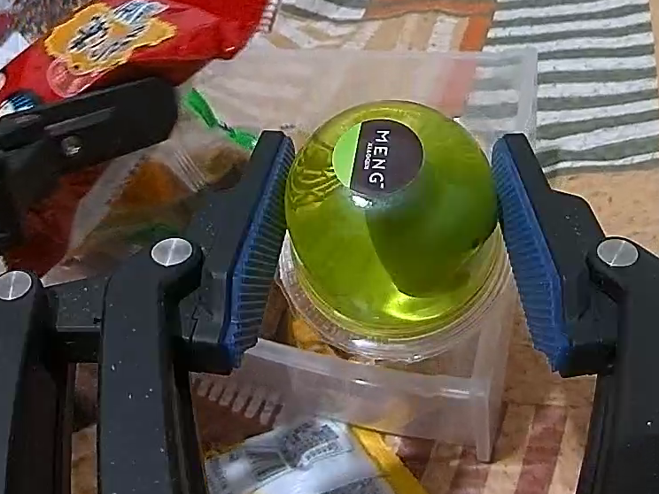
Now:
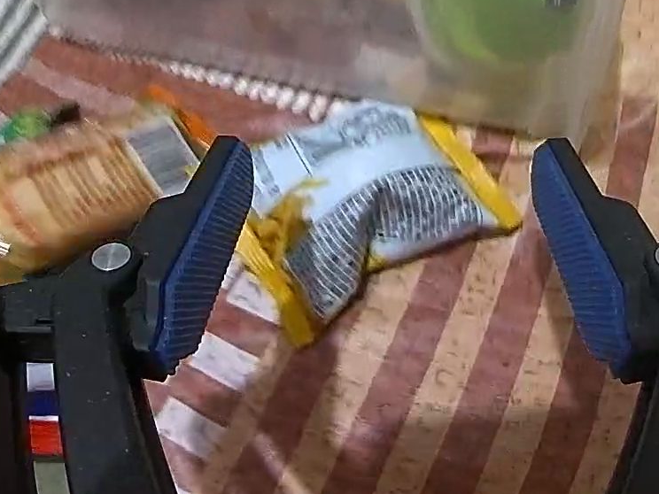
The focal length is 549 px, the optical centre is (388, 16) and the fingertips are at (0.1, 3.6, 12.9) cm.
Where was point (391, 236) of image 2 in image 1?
out of view
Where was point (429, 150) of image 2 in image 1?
[354, 466]
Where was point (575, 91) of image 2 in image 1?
[481, 417]
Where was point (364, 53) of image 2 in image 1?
[300, 374]
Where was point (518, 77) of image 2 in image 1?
[433, 401]
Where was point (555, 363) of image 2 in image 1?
out of view
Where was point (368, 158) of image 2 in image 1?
[300, 481]
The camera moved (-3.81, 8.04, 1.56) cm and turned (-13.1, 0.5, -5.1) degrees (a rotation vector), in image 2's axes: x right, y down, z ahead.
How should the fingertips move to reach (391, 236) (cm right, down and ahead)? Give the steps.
Match in image 1: out of view, so can't triangulate
Estimated depth ~ 14.6 cm
Right of the camera ~ 0.1 cm
Down from the camera ~ 6.2 cm
From the fingertips = (right, down, depth) - fingertips = (0.1, 6.2, 14.6) - (0.1, 3.6, 12.9) = (0.0, 2.6, 1.7) cm
Is that point where the fingertips would close? no
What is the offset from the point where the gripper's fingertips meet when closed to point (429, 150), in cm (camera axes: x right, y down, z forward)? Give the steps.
Match in image 1: (354, 466)
Lens distortion: too large to triangulate
Estimated depth ~ 16.1 cm
Right of the camera = (x - centre x) * depth / focal length = (429 - 388) * 16.1 / 549 = 1.2 cm
Down from the camera = (y - centre y) * depth / focal length = (150 - 16) * 16.1 / 549 = 3.9 cm
From the fingertips = (right, down, depth) - fingertips = (1.2, 3.9, 16.1) - (0.1, 3.6, 12.9) = (1.1, 0.3, 3.2) cm
Is that point where the fingertips would close? no
